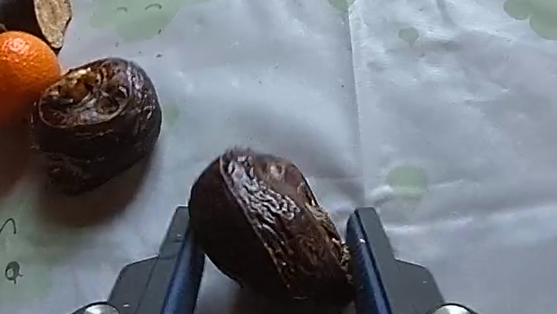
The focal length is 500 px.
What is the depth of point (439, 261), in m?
0.119
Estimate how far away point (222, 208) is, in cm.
10.4
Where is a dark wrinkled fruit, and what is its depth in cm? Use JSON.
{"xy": [260, 225], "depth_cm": 10.1}
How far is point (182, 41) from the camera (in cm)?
19.2
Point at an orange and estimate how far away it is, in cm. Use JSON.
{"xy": [11, 69], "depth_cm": 16.2}
